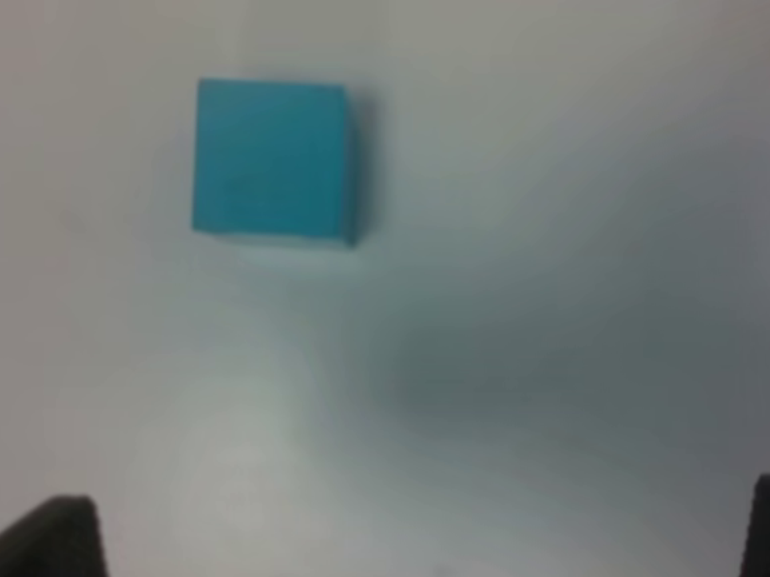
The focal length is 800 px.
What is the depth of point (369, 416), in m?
0.241
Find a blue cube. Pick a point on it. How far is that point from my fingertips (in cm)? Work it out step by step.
Where the fingertips would meet: at (415, 532), depth: about 12.0 cm
Blue cube: at (276, 160), depth: about 21.3 cm
Ahead = object depth - fingertip depth = 21.3 - 12.0 = 9.3 cm
Right of the fingertips: about -3.3 cm
Down from the fingertips: about -7.4 cm
Total distance = sqrt(ahead^2 + right^2 + down^2) = sqrt(9.3^2 + (-3.3)^2 + (-7.4)^2) = 12.3 cm
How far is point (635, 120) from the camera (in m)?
0.238
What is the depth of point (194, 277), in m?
0.246
